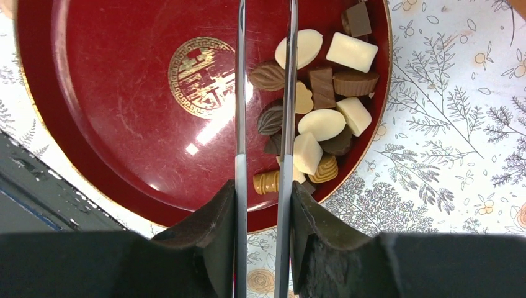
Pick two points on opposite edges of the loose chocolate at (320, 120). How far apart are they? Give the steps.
Actual span ≈ 2.7 cm
Edge pixels: (318, 110), (325, 140)
Apparent span = √((325 - 318)² + (140 - 110)²) = 31 px
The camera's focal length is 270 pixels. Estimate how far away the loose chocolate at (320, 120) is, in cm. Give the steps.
Depth = focal length × actual span / apparent span = 270 × 2.7 / 31 = 23.5 cm
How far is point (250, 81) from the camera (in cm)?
22.5
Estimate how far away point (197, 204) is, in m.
0.286
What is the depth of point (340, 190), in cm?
27.5
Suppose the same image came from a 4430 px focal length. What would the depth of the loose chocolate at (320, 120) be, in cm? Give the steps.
Depth = focal length × actual span / apparent span = 4430 × 2.7 / 31 = 385.8 cm
